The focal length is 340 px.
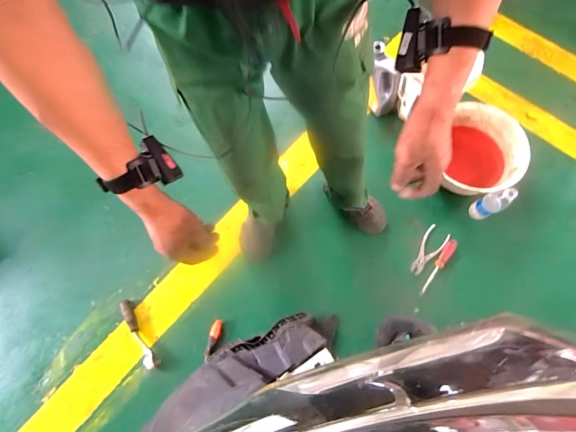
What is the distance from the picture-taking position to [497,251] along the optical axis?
1167mm

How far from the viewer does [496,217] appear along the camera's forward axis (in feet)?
3.95

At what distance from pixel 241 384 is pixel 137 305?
633mm

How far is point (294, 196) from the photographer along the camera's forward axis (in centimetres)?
121.8

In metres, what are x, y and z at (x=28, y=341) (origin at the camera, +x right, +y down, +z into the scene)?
(-0.791, 0.386, 1.093)

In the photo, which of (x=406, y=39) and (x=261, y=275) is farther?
(x=261, y=275)

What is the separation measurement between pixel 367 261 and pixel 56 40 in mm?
1010

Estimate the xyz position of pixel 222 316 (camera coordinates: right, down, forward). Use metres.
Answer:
(-0.204, 0.316, 1.085)

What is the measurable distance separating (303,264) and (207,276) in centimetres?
31.9

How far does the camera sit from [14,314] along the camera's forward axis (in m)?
1.12

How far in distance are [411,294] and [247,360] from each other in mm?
662

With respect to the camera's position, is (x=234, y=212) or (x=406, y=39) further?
(x=234, y=212)

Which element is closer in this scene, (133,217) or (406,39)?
(406,39)

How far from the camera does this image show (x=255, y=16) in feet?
1.72

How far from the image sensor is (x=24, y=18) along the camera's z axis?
1.044 ft

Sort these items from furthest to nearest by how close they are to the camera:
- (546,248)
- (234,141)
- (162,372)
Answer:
(546,248), (162,372), (234,141)

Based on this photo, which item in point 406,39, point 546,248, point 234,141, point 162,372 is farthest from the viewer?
point 546,248

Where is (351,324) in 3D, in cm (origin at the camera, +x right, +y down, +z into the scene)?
(20.3, 34.5, 107.0)

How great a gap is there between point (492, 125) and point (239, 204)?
36.82 inches

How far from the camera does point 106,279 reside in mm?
1148

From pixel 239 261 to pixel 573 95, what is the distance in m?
1.40

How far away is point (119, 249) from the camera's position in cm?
117.2

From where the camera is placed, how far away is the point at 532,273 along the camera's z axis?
1.11 m
